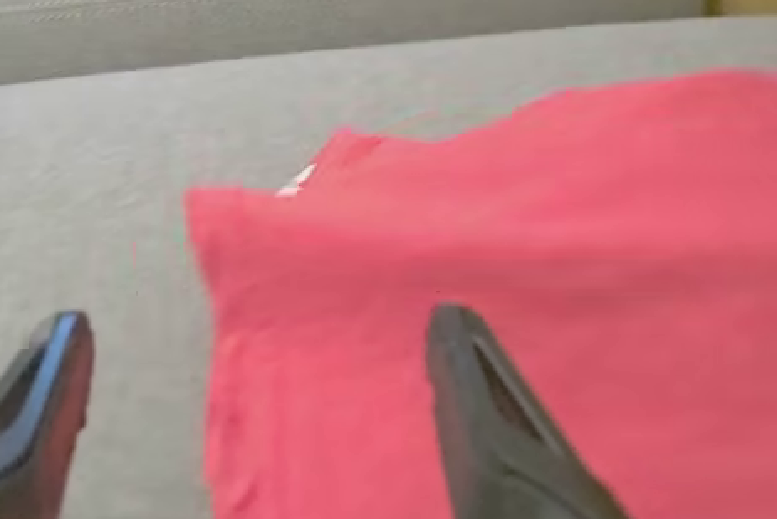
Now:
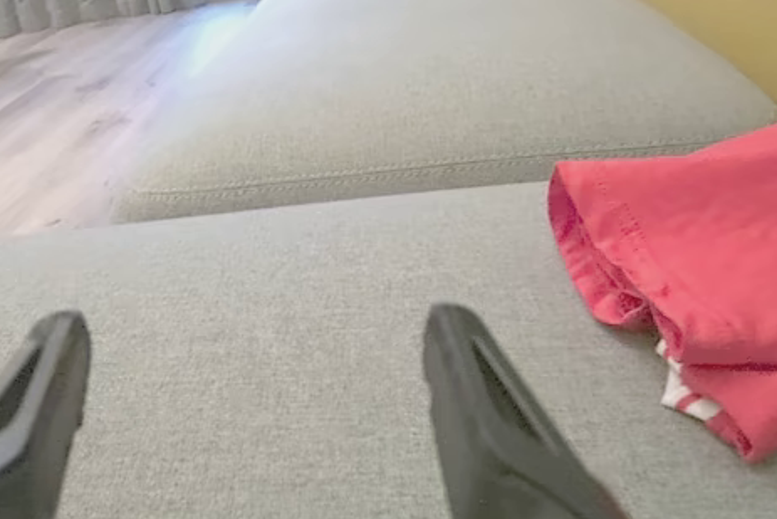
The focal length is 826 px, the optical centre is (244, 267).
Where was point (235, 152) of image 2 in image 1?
out of view
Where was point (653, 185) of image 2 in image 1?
[297, 264]
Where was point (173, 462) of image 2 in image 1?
out of view
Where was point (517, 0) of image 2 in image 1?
out of view
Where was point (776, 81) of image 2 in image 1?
out of view
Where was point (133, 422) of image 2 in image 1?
out of view
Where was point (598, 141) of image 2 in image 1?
out of view
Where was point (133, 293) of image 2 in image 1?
out of view
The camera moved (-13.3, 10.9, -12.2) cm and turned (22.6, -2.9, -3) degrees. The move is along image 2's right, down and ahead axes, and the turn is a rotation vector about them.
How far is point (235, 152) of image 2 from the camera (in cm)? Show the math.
Same point in image 1: out of view, so can't triangulate
Depth by eye ≈ 67.0 cm
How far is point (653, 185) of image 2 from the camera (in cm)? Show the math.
Same point in image 1: (297, 264)
Lens distortion: small
Without the rotation = (297, 264) rotated by (-22.6, 2.9, 3) degrees = (337, 612)
Disparity in y = 612 - 185 = 427 px
Pixels from centre = 612 - 267 = 345 px
Depth = (focal length * move down - pixels from centre * move ahead) / disparity = (826 * 10.9 - 345 * (-12.2)) / 427 = (9003.4 - (-4209)) / 427 = 13212.4 / 427 = 30.9 cm
